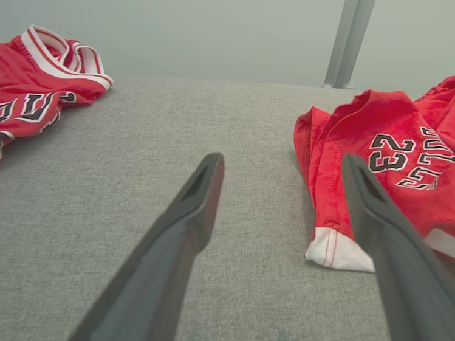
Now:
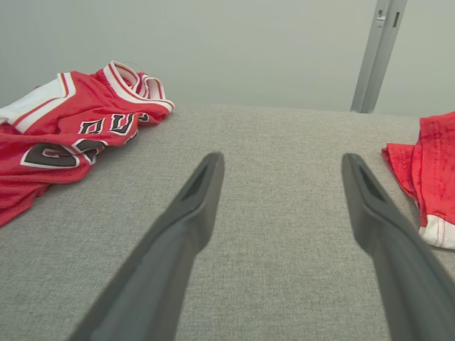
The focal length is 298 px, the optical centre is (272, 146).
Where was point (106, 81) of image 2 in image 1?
[25, 51]
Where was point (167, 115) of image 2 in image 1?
[104, 92]
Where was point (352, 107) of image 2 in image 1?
[326, 80]
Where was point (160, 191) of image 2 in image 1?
[82, 195]
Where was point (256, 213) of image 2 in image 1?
hidden
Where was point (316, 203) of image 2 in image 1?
[278, 204]
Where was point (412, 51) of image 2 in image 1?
[391, 19]
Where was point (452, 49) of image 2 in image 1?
[432, 18]
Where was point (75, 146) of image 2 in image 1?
out of view
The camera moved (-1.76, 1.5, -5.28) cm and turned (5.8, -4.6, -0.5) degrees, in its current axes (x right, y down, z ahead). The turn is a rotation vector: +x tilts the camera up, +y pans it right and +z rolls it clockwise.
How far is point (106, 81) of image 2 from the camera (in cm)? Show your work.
In image 1: (25, 51)
Lens distortion: too large to triangulate
Estimated depth ≈ 39.8 cm
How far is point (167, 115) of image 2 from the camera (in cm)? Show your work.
In image 1: (104, 92)
Lens distortion: small
Without the rotation = (104, 92) rotated by (-5.8, 4.6, 0.5) degrees = (136, 123)
Parallax in x = 136 - 167 = -31 px
Pixels from centre = 136 - 272 = -136 px
Depth = (focal length · move right - pixels from centre · move ahead) / parallax = (298 · (-1.76) - (-136) · (-5.28)) / (-31) = (-524.48 - 718.08) / (-31) = -1242.56 / (-31) = 40.1 cm
